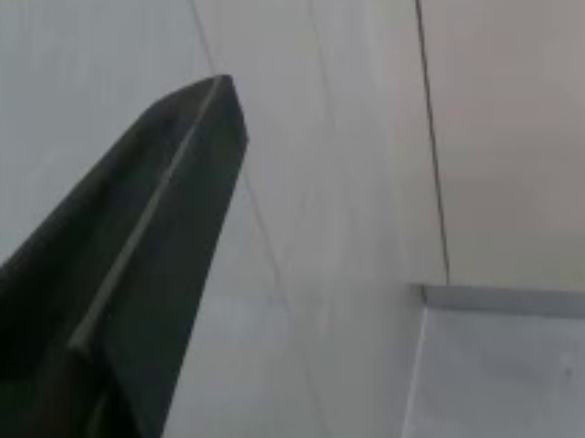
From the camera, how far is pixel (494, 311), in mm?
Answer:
around 829mm
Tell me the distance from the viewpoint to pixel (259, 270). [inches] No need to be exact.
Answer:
around 15in
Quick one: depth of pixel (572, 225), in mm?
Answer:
around 648mm
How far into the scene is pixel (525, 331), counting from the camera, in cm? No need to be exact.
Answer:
around 82cm
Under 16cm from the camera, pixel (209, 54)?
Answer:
no
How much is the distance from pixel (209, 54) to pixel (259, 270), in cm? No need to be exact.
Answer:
around 11cm
